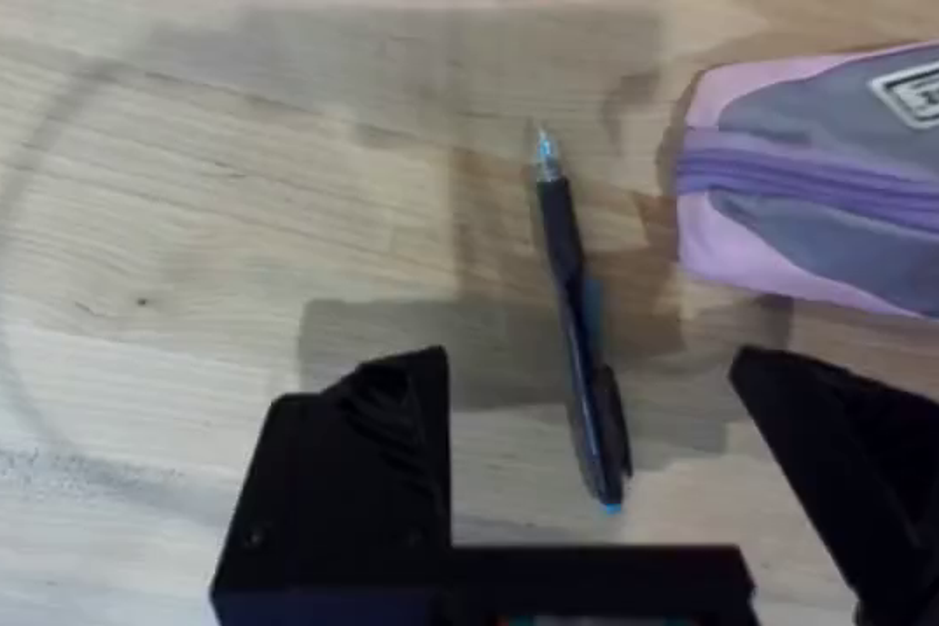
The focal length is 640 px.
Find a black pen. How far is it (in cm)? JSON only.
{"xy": [581, 357], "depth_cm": 23.4}
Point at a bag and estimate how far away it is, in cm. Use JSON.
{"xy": [873, 193], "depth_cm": 15.8}
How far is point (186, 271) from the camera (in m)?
0.22
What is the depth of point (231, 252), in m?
0.22
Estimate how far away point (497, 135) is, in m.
0.22
